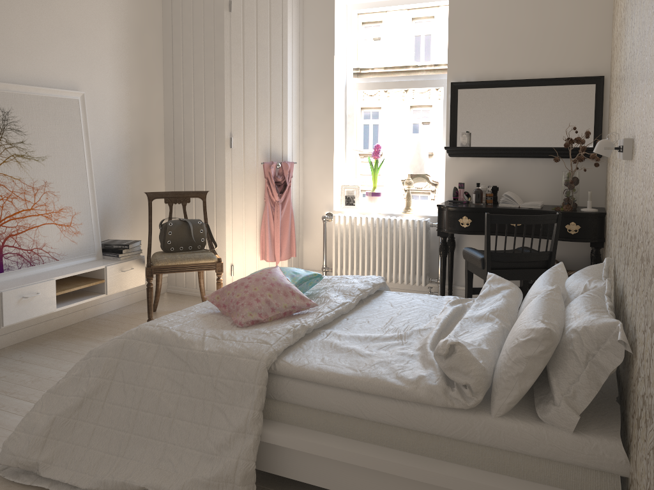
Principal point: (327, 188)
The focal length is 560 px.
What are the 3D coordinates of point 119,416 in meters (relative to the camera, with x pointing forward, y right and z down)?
(2.10, -0.78, 0.85)

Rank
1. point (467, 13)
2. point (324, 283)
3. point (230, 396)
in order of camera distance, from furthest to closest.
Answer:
point (467, 13) > point (324, 283) > point (230, 396)

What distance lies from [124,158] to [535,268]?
303 centimetres

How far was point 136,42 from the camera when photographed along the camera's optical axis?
4382mm

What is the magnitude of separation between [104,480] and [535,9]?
12.6 ft

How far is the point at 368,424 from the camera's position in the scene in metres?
1.83

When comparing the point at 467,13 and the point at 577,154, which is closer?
the point at 577,154

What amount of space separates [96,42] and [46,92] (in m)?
0.60

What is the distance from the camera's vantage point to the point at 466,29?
14.0 feet

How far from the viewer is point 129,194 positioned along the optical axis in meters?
4.37

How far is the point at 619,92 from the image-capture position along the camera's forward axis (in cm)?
267

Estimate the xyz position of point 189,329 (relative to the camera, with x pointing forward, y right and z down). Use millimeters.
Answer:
(2225, -543, 558)

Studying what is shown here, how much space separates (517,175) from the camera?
4.17 metres

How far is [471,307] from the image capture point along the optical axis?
2459mm

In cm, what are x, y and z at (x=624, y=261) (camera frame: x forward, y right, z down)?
(201, 106, 26)

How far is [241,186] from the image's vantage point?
14.8 feet

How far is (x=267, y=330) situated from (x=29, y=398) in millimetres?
1451

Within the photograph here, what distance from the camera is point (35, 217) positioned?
11.5 ft

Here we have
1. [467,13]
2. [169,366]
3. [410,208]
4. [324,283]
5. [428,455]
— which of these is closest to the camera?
[428,455]

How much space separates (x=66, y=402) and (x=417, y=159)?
3.05 m

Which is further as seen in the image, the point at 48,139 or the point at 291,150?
the point at 291,150

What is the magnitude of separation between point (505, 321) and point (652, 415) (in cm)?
112
